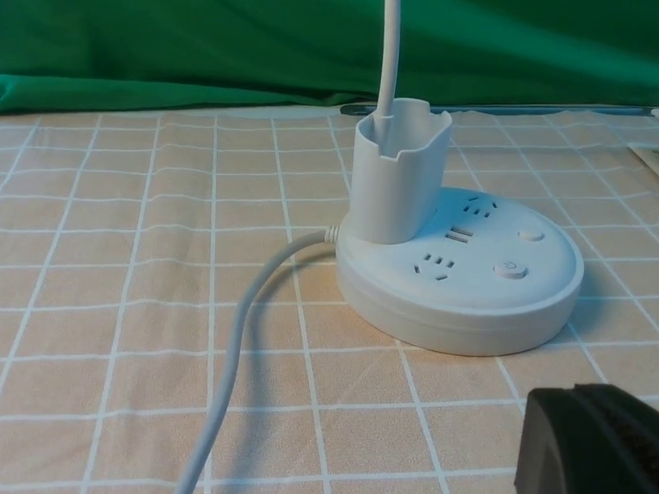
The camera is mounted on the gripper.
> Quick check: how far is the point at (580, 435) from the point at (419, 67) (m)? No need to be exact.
approx. 0.54 meters
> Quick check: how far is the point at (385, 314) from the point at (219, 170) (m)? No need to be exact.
approx. 0.20 meters
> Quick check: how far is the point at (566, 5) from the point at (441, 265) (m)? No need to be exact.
approx. 0.35 meters
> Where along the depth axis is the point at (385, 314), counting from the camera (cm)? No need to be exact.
approx. 36 centimeters
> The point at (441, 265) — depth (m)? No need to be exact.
approx. 0.36 meters
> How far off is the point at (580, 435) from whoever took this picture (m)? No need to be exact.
approx. 0.10 meters
